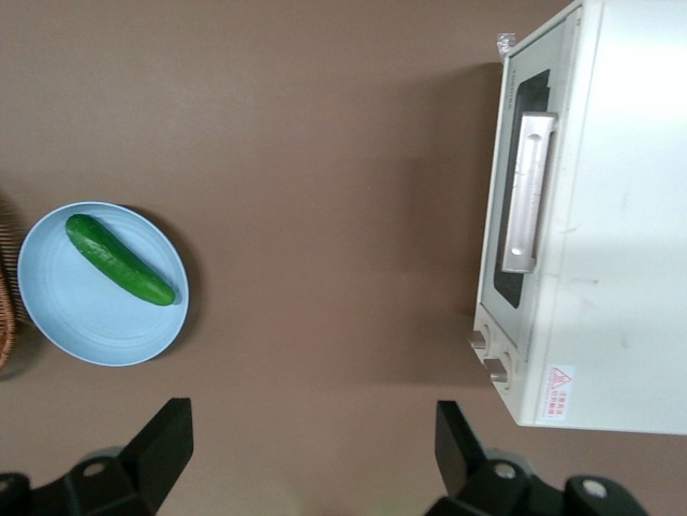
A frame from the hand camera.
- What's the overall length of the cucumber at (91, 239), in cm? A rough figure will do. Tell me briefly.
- 16 cm end to end.
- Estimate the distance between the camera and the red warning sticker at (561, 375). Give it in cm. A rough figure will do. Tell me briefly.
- The red warning sticker at (561, 375) sits about 36 cm away.
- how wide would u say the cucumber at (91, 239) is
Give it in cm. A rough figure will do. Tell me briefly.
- That'd be about 4 cm.
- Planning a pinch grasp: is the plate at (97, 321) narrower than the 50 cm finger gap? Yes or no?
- yes
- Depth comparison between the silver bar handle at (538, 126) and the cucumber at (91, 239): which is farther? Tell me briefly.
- Looks like the cucumber.
